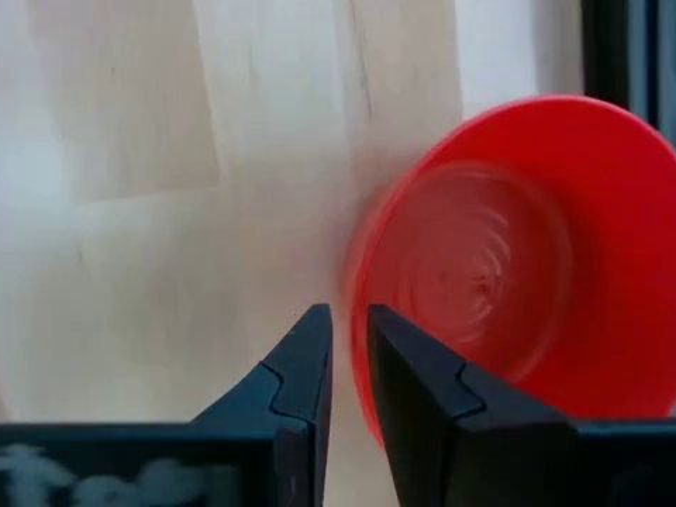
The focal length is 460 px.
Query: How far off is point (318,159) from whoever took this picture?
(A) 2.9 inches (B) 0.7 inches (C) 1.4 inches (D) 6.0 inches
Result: D
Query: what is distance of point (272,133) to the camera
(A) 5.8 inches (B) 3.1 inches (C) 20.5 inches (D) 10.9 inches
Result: A
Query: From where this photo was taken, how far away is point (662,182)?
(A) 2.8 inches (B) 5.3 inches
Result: B
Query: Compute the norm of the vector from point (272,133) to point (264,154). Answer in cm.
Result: 0.7 centimeters
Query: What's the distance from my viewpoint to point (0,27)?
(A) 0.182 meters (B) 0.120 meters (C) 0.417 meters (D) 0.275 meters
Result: B
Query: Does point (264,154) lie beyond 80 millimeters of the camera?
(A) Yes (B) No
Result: A
